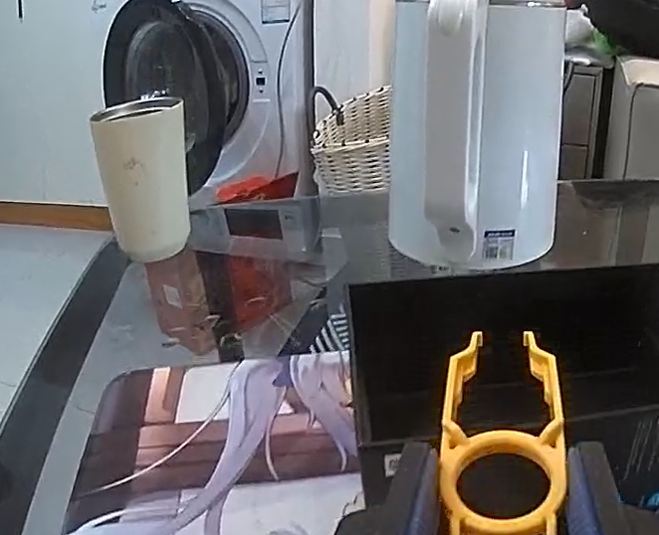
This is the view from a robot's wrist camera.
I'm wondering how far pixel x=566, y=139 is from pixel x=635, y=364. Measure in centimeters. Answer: 106.5 centimeters
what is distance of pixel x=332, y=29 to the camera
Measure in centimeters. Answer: 121.3 centimeters
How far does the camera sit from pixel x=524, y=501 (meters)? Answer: 0.213 meters
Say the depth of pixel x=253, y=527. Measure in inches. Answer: 10.1 inches
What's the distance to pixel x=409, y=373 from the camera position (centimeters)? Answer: 31.9 centimeters
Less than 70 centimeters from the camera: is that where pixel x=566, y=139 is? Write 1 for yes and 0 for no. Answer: 0
